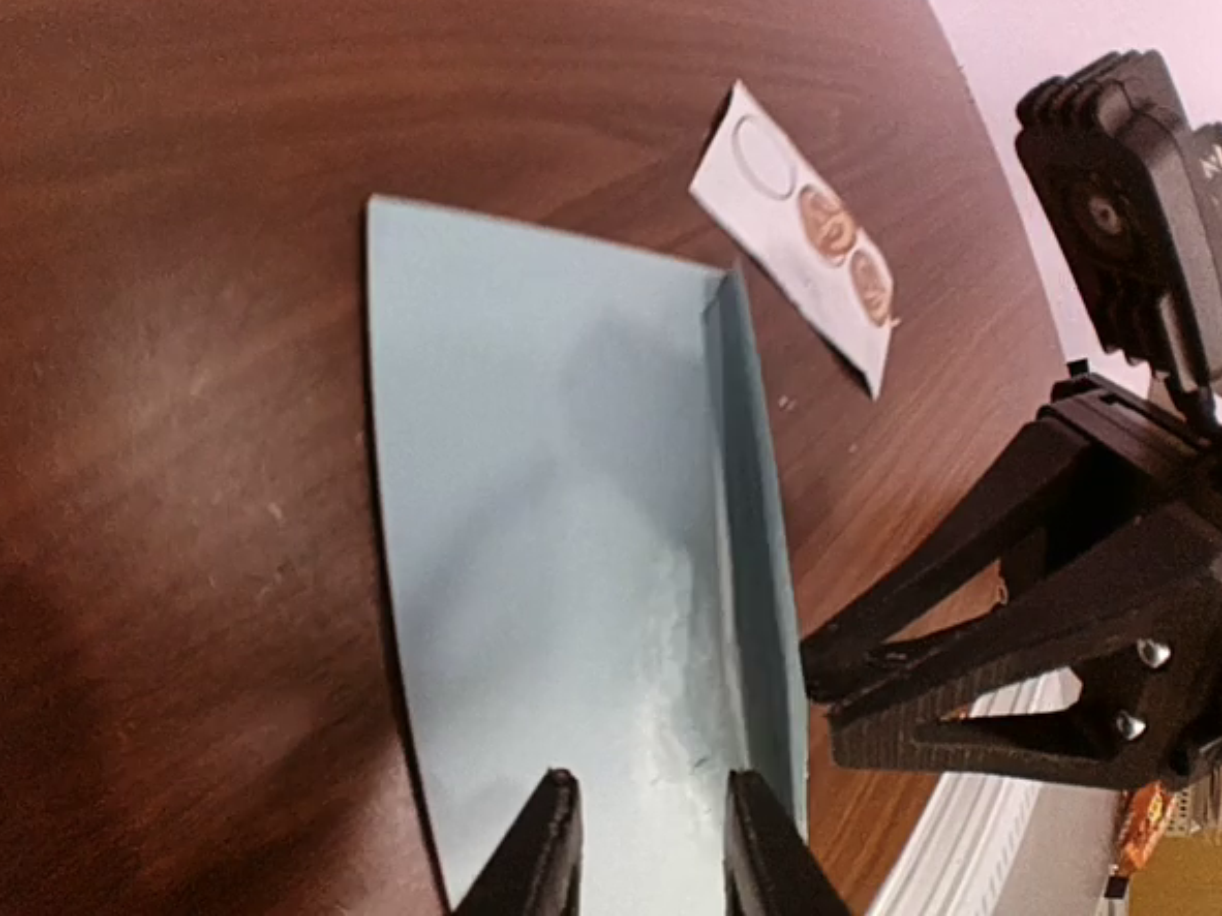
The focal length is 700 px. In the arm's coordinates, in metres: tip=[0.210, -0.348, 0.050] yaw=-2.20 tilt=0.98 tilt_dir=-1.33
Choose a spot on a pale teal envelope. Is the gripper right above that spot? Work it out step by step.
Pale teal envelope: at (584, 528)
Where the gripper would land: (496, 755)
Error right in the image ≈ 0.020 m
Error up in the image ≈ 0.047 m
Image right, in the arm's axes = (cos(yaw), sin(yaw)) = (cos(-2.20), sin(-2.20)) = (-0.589, -0.808)
Image up, in the arm's axes = (-sin(yaw), cos(yaw)) = (0.808, -0.589)
Move = error right * image right + error up * image up = 0.020 * (-0.589, -0.808) + 0.047 * (0.808, -0.589) = (0.026, -0.044) m
Target = tip + move = (0.210, -0.348) + (0.026, -0.044) = (0.236, -0.392) m
Length of the move = sqrt(0.026^2 + (-0.044)^2) = 0.051 m
Lined up (within 0.02 m)? 0.051 >= 0.02, so no
